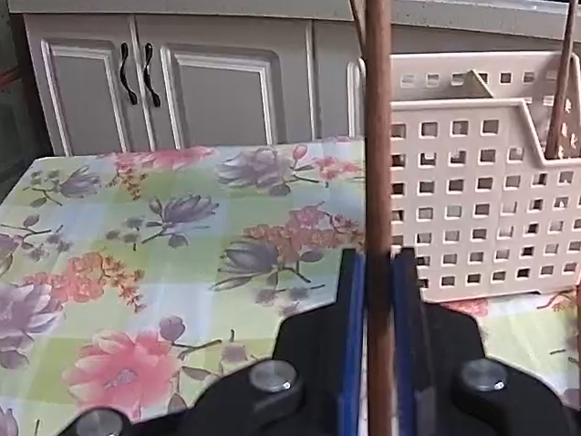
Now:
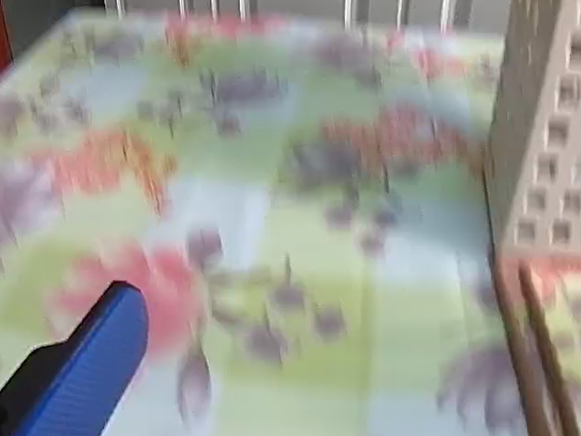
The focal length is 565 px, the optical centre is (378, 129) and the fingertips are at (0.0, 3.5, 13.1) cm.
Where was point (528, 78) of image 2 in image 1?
[376, 182]
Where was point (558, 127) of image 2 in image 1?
[397, 214]
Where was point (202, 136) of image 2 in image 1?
[158, 249]
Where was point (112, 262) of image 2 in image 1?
[108, 346]
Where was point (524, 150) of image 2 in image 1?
[380, 235]
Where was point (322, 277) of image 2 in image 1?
[257, 338]
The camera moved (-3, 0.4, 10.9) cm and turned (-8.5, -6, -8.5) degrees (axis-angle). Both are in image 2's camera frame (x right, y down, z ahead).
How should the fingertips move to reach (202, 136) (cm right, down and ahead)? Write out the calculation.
In image 1: (158, 249)
Lens distortion: too large to triangulate
Depth: about 32.9 cm
Right of the camera: about -10.6 cm
Down from the camera: about 0.4 cm
From the fingertips = (right, down, depth) - fingertips = (-10.6, 0.4, 32.9) - (0.0, 3.5, 13.1) = (-10.6, -3.1, 19.8) cm
Would the fingertips close on that exact spot? no
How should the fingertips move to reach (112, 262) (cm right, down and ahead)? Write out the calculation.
In image 1: (108, 346)
Lens distortion: too large to triangulate
Depth: about 23.9 cm
Right of the camera: about -12.5 cm
Down from the camera: about 6.2 cm
From the fingertips = (right, down, depth) - fingertips = (-12.5, 6.2, 23.9) - (0.0, 3.5, 13.1) = (-12.5, 2.7, 10.8) cm
Would the fingertips close on that exact spot? no
